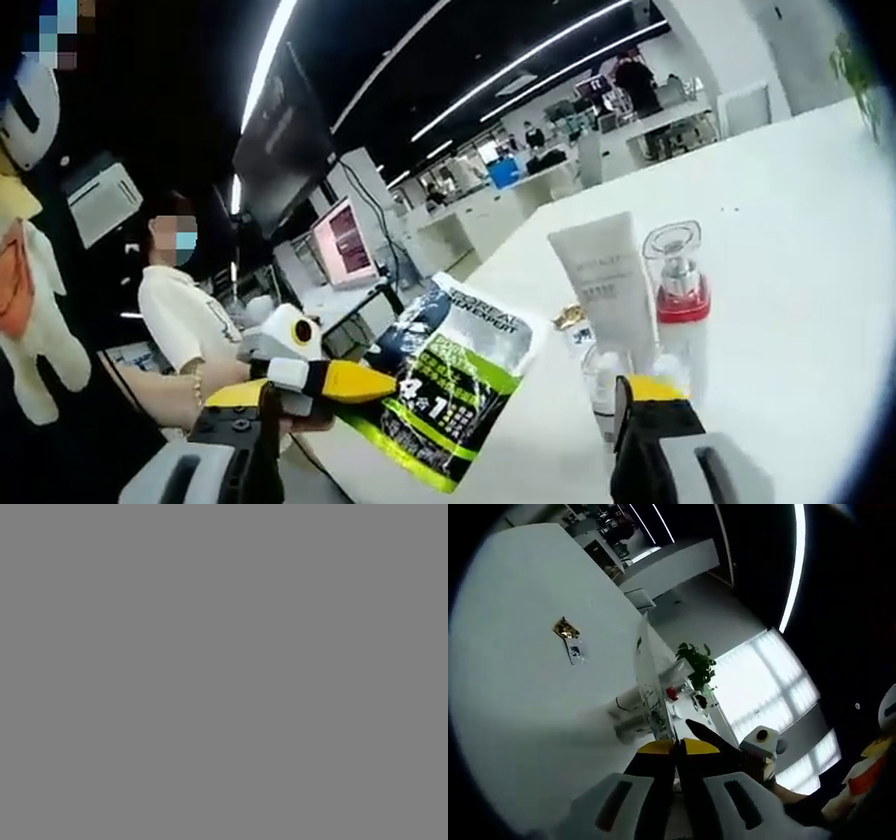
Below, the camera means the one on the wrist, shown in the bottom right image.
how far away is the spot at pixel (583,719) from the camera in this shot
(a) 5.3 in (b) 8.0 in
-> b
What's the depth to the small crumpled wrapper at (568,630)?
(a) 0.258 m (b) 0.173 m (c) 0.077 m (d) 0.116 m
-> a
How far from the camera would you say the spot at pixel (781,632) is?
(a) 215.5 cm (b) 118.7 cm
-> a
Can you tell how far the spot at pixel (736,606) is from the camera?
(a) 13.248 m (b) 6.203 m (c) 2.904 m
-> c
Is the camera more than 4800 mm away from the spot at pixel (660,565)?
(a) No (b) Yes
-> a
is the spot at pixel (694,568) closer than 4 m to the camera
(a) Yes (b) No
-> a
